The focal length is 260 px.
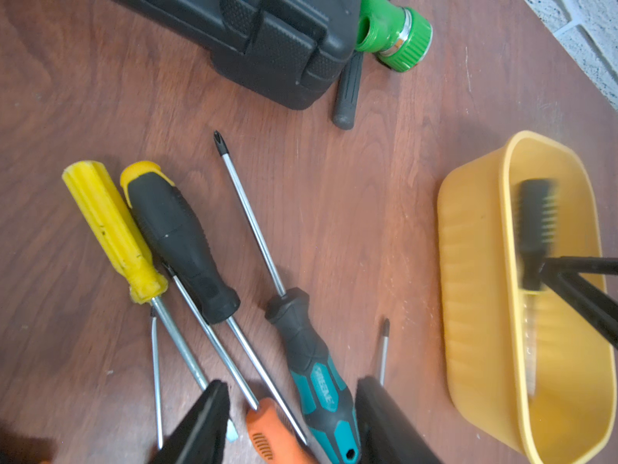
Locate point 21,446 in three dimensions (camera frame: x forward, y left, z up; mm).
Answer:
(107, 130, -90)

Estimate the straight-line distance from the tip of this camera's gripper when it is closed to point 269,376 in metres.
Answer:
0.074

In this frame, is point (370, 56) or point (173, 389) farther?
point (370, 56)

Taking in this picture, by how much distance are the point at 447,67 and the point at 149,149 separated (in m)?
0.309

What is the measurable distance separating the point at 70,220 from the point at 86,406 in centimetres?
8.7

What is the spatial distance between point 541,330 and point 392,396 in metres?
0.226

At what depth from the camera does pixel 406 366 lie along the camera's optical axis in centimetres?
22.2

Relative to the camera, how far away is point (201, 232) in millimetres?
135

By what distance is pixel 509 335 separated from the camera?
18.8cm

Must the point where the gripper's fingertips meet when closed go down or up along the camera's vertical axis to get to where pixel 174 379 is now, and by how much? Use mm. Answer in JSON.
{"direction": "down", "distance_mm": 24}

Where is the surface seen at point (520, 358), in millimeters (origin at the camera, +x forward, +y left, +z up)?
(184, -144, -81)

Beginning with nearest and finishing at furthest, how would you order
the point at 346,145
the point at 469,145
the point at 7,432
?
the point at 7,432 < the point at 346,145 < the point at 469,145

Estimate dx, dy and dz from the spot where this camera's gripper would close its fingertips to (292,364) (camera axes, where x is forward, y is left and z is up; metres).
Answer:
(0.061, 0.005, -0.022)

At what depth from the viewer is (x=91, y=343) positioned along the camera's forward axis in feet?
0.405

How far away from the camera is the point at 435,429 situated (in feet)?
0.754

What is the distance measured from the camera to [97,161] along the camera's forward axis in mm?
133

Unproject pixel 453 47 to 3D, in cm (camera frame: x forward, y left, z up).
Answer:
(30.3, -16.0, 19.3)

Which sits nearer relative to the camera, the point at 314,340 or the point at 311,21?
the point at 311,21

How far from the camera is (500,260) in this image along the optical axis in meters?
0.197

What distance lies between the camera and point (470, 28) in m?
0.325

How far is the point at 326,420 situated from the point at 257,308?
0.239ft

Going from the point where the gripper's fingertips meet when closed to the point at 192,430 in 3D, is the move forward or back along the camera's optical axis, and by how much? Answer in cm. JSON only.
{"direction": "back", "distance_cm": 2.9}

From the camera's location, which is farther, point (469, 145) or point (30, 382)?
point (469, 145)

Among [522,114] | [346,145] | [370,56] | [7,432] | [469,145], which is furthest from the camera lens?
[522,114]

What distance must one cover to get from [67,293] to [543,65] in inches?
23.78

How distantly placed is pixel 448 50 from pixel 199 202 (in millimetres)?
313

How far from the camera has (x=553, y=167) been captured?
0.279m
